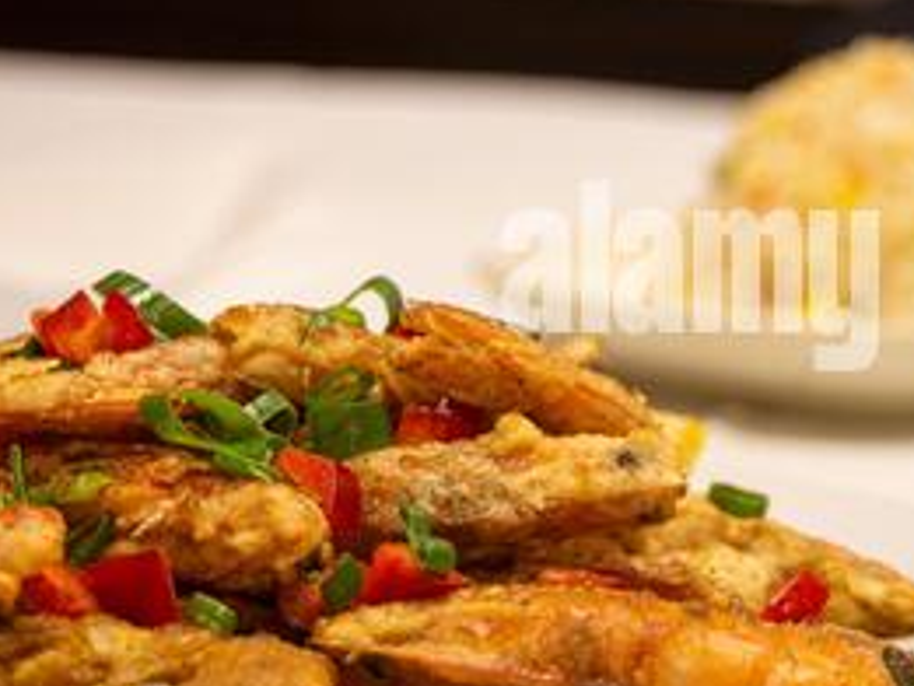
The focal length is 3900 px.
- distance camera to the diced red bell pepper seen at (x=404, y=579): 61.2 cm.
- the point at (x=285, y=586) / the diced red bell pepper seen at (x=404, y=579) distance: 1.9 cm.
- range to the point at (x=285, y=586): 61.3 cm.
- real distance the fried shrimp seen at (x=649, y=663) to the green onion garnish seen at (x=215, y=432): 8.2 cm.
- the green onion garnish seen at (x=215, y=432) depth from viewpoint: 62.7 cm.
